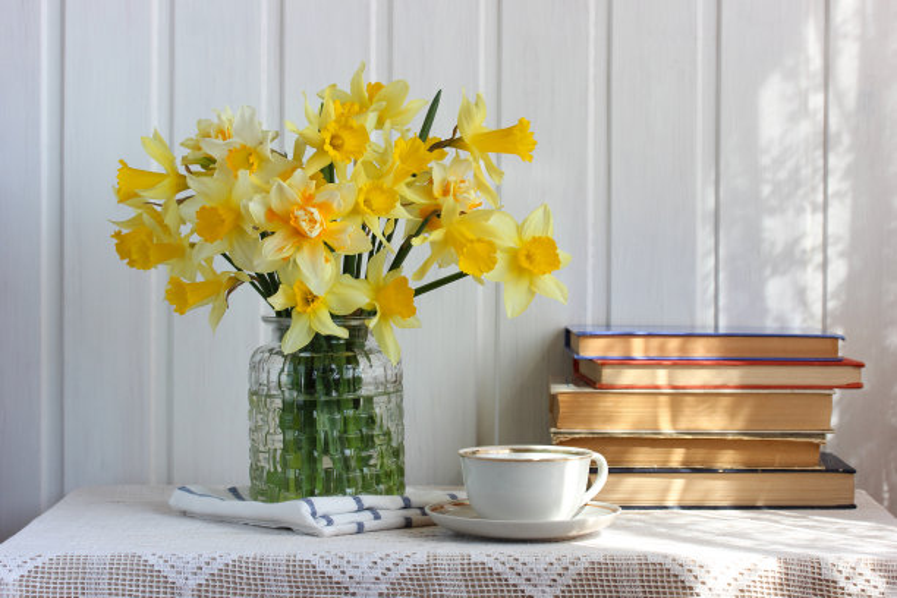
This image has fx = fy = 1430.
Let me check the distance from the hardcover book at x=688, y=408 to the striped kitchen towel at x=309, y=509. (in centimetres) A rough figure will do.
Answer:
32 centimetres.
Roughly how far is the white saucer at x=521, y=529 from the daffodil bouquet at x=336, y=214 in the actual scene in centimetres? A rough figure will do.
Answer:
26 centimetres.
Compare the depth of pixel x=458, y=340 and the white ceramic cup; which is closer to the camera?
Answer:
The white ceramic cup.
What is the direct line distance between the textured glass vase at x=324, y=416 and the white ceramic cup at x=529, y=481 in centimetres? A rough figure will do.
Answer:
18 centimetres.
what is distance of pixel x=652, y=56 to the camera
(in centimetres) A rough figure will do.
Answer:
132 centimetres.
